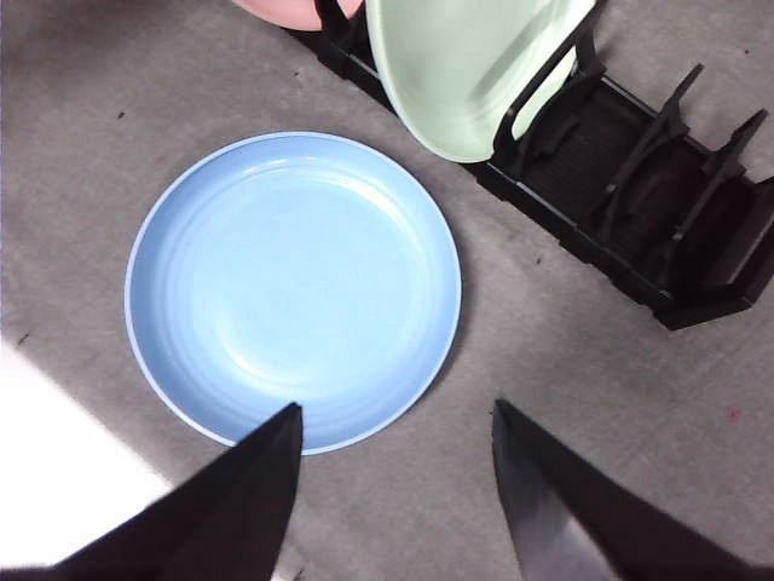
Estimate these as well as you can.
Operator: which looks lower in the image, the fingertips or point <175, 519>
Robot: point <175, 519>
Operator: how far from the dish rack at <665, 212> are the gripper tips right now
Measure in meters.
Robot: 0.320
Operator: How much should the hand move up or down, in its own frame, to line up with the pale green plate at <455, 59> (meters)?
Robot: up: 0.082
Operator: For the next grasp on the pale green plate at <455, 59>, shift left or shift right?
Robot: right
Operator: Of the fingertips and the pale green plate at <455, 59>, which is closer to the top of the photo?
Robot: the pale green plate at <455, 59>
